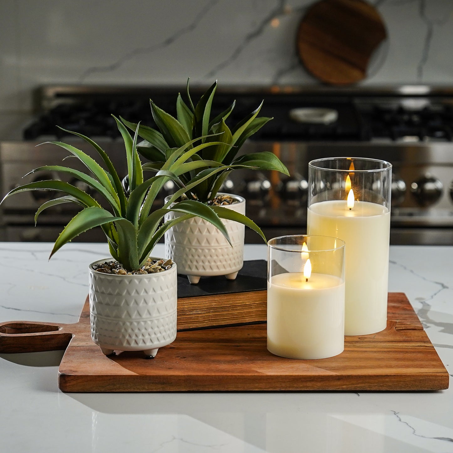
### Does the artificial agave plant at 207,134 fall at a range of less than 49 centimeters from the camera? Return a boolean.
false

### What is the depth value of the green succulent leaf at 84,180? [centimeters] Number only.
100.7

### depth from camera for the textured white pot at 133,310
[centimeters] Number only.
101.5

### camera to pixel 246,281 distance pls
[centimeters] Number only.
116.6

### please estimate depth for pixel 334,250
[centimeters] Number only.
103.9

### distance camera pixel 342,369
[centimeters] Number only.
101.8

